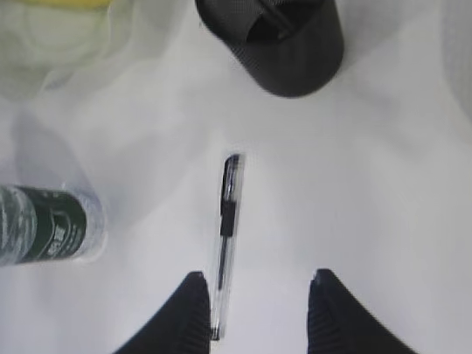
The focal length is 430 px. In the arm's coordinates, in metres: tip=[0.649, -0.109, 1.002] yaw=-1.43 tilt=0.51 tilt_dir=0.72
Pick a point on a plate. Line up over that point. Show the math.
Plate: at (50, 39)
Where the gripper would land: (333, 224)
Offset right in the image ≈ -0.269 m
Offset up in the image ≈ 0.171 m
Image right, in the arm's axes = (cos(yaw), sin(yaw)) = (cos(-1.43), sin(-1.43)) = (0.140, -0.990)
Image up, in the arm's axes = (-sin(yaw), cos(yaw)) = (0.990, 0.140)
Move = offset right × image right + offset up × image up = -0.269 × (0.140, -0.990) + 0.171 × (0.990, 0.140) = (0.132, 0.290) m
Target = tip + move = (0.649, -0.109) + (0.132, 0.290) = (0.781, 0.181) m
Distance to move = √(0.132² + 0.290²) = 0.319 m
Lined up to begin with (within 0.02 m)? 0.319 ≥ 0.02, so no
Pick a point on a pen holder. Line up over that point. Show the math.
Pen holder: at (285, 39)
Where the gripper would land: (333, 224)
Offset right in the image ≈ -0.018 m
Offset up in the image ≈ 0.112 m
Image right, in the arm's axes = (cos(yaw), sin(yaw)) = (cos(-1.43), sin(-1.43)) = (0.140, -0.990)
Image up, in the arm's axes = (-sin(yaw), cos(yaw)) = (0.990, 0.140)
Move = offset right × image right + offset up × image up = -0.018 × (0.140, -0.990) + 0.112 × (0.990, 0.140) = (0.108, 0.034) m
Target = tip + move = (0.649, -0.109) + (0.108, 0.034) = (0.757, -0.075) m
Distance to move = √(0.108² + 0.034²) = 0.113 m
Lined up to begin with (within 0.02 m)? 0.113 ≥ 0.02, so no
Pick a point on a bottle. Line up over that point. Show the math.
Bottle: at (34, 225)
Where the gripper would land: (333, 224)
Offset right in the image ≈ -0.197 m
Offset up in the image ≈ 0.003 m
Image right, in the arm's axes = (cos(yaw), sin(yaw)) = (cos(-1.43), sin(-1.43)) = (0.140, -0.990)
Image up, in the arm's axes = (-sin(yaw), cos(yaw)) = (0.990, 0.140)
Move = offset right × image right + offset up × image up = -0.197 × (0.140, -0.990) + 0.003 × (0.990, 0.140) = (-0.025, 0.195) m
Target = tip + move = (0.649, -0.109) + (-0.025, 0.195) = (0.624, 0.086) m
Distance to move = √((-0.025)² + 0.195²) = 0.197 m
Lined up to begin with (within 0.02 m)? 0.197 ≥ 0.02, so no
